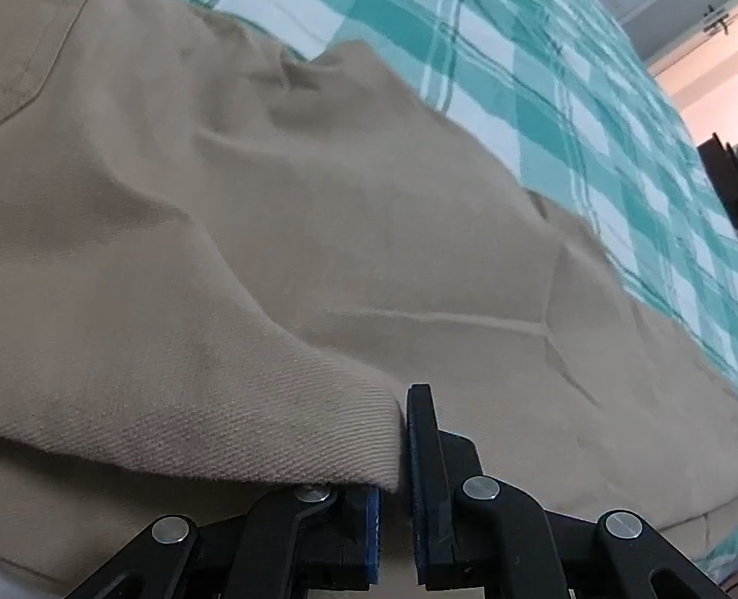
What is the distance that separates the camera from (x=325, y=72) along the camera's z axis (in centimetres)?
22.0

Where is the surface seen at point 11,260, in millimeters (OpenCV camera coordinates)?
(-106, -10, 105)

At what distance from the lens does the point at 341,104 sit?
0.219 m

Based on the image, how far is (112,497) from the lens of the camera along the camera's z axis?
95mm

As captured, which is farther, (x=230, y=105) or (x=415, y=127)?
(x=415, y=127)

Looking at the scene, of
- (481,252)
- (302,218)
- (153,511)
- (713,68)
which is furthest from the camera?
(713,68)

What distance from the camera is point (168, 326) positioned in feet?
0.359

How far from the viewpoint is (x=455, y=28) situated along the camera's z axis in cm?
38.3

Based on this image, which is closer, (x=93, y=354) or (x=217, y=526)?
(x=217, y=526)

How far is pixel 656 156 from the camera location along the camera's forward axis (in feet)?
2.134

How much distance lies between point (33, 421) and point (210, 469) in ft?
0.155

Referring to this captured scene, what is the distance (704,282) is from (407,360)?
63.1 cm

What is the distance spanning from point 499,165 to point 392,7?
0.186m

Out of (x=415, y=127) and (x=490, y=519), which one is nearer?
(x=490, y=519)

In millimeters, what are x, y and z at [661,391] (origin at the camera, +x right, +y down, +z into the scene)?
(227, 75, 302)

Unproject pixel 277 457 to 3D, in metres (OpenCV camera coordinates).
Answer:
(-0.018, 0.032, 0.088)

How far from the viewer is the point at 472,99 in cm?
34.3

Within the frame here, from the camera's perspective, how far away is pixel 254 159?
0.175 metres

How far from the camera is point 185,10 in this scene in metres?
0.191

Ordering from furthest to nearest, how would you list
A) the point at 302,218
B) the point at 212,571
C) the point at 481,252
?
the point at 481,252, the point at 302,218, the point at 212,571

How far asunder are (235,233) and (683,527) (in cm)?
32.7

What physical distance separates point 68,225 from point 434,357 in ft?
0.476

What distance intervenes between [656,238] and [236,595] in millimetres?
567
